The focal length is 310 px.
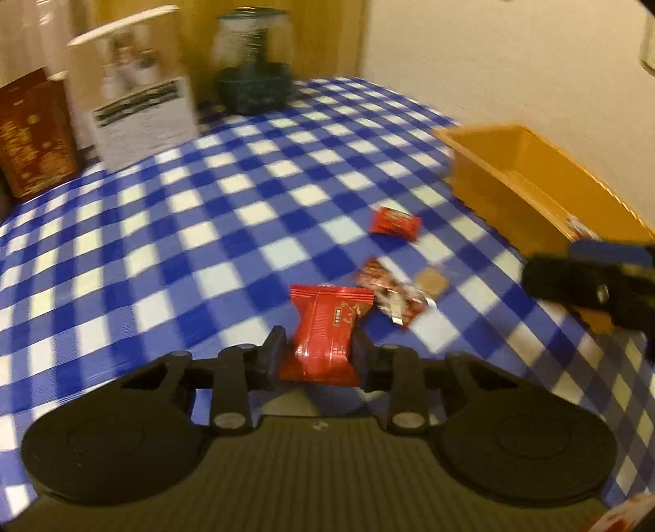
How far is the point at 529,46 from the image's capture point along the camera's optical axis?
277 mm

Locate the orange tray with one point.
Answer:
(511, 180)

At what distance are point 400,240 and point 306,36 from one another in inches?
18.19

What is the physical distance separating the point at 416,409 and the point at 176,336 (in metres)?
0.168

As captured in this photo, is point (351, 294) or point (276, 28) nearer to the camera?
point (351, 294)

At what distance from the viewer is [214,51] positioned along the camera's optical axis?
0.343m

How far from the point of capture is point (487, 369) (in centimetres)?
7.8

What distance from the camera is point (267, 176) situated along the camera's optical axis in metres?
0.303

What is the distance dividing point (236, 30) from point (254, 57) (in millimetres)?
50

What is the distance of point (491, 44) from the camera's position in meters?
0.327

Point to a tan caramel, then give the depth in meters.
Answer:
[430,282], 0.206 meters

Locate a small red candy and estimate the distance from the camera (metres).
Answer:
(395, 223), 0.245 metres

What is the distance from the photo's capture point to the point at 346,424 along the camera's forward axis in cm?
6.0

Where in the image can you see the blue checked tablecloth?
(204,228)

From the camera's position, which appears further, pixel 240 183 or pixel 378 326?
pixel 240 183

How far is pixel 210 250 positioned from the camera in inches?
9.16

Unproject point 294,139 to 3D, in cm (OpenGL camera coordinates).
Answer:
(-3.0, 14.9, -36.1)

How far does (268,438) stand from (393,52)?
25.20 inches

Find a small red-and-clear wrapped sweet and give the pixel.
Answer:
[389, 290]

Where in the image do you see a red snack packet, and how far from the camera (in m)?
(327, 332), 0.147 m

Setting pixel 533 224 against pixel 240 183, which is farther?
pixel 240 183

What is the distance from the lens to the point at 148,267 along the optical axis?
21.9 centimetres

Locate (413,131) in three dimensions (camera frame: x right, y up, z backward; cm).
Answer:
(13.7, 18.6, -40.3)
